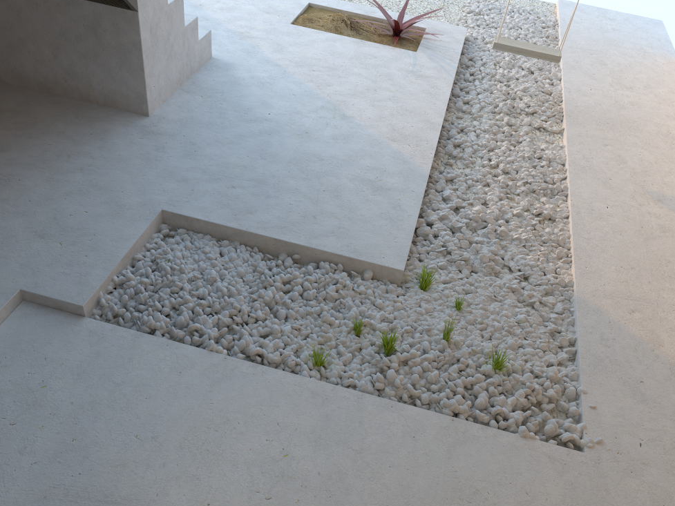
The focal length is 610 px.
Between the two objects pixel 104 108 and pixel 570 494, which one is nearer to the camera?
pixel 570 494

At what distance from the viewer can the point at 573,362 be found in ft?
8.72

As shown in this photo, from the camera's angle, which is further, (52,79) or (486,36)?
(486,36)

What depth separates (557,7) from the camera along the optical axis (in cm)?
647

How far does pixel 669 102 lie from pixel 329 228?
3.40 meters

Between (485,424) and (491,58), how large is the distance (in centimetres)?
369

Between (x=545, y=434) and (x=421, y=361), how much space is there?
557 millimetres

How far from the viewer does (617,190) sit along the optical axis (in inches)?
147

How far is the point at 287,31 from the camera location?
4845 mm

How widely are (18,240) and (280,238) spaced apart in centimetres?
114

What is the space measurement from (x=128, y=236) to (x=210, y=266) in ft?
1.27

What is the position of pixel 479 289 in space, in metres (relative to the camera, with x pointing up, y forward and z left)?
(-0.18, 2.91, -0.68)

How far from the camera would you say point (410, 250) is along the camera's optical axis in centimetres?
309

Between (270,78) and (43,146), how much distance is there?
156cm

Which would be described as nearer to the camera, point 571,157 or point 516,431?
point 516,431

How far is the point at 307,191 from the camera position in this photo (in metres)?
3.22

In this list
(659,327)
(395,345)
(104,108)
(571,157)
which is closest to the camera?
(395,345)

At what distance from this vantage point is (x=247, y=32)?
474cm

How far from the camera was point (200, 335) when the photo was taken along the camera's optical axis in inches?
98.4

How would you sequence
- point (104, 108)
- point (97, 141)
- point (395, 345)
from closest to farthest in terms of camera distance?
point (395, 345)
point (97, 141)
point (104, 108)

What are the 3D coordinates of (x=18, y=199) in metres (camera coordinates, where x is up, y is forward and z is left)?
(0.24, 2.89, 1.48)

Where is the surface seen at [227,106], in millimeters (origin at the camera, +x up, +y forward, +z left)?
(887, 3819, 669)

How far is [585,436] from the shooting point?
2.29m
